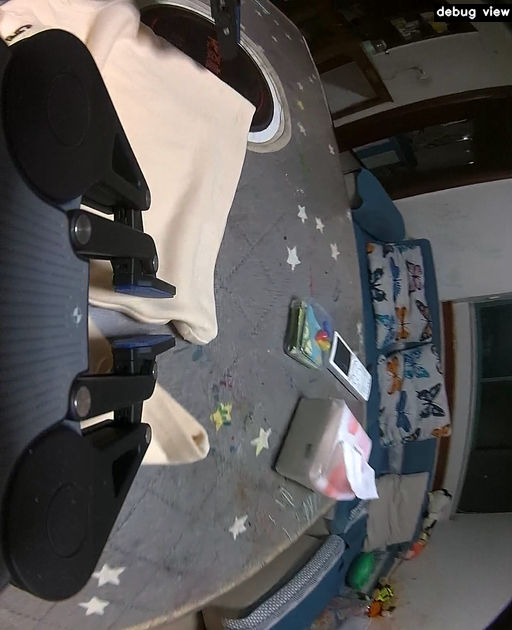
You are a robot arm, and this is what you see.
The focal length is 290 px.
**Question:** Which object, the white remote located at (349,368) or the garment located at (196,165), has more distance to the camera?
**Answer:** the white remote

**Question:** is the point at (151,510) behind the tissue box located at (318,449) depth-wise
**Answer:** no

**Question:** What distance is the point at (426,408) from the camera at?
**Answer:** 145.2cm

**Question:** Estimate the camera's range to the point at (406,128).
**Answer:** 188.3cm

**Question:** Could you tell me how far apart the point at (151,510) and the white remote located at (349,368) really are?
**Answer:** 30.8cm

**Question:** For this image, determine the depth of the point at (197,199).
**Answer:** 20.6cm

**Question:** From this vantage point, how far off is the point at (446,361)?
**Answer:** 171.5cm

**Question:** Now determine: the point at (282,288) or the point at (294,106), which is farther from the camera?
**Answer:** the point at (294,106)

